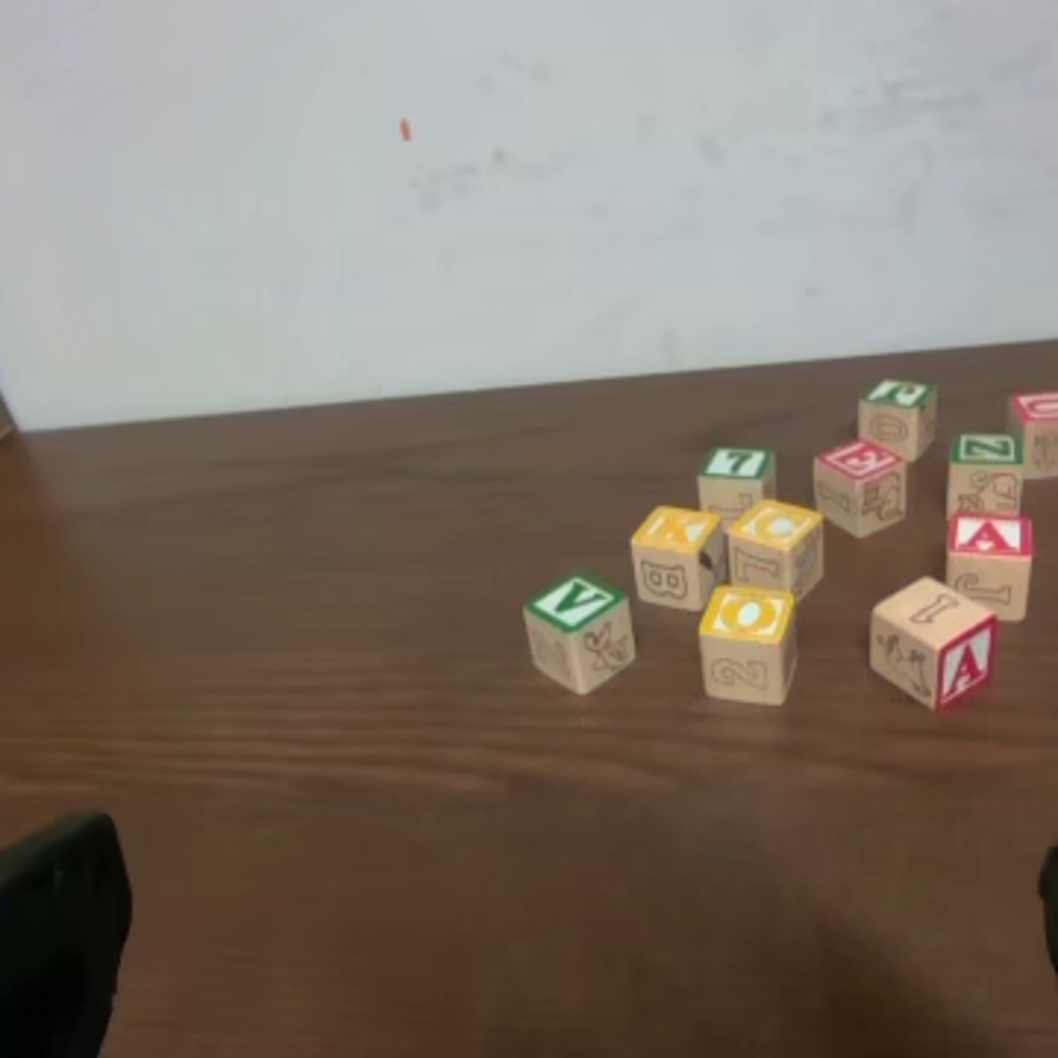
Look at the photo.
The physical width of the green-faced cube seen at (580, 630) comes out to 4.4 cm.
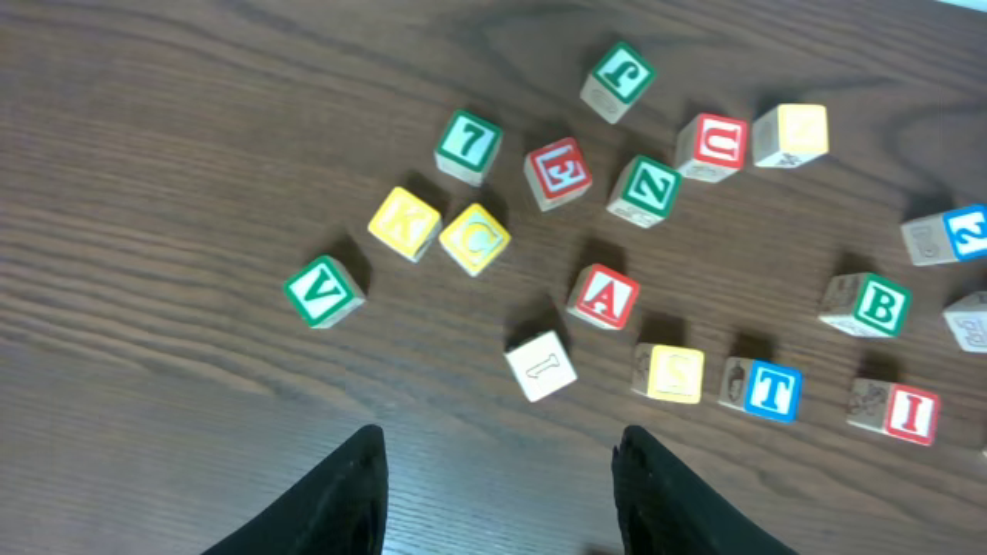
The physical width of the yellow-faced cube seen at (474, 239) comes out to 3.2 cm.
